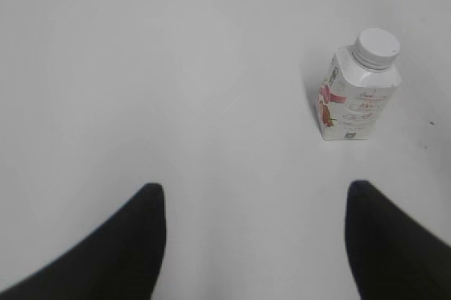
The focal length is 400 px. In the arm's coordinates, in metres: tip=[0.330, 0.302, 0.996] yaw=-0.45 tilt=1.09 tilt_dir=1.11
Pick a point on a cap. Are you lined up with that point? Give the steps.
Cap: pixel (375, 47)
Where the gripper would land if it went straight down: below the picture
Gap right in the picture ≈ 0.106 m
Gap up in the picture ≈ 0.197 m
Picture right, in the arm's axes = (cos(yaw), sin(yaw)) = (cos(-0.45), sin(-0.45)) = (0.900, -0.435)
Picture up, in the arm's axes = (-sin(yaw), cos(yaw)) = (0.435, 0.900)
Move = gap right * picture right + gap up * picture up = 0.106 * (0.900, -0.435) + 0.197 * (0.435, 0.900) = (0.181, 0.131) m
Target = tip + move = (0.330, 0.302) + (0.181, 0.131) = (0.511, 0.433) m
Distance to move = sqrt(0.181^2 + 0.131^2) = 0.223 m
Lined up (within 0.02 m)? 0.223 >= 0.02, so no
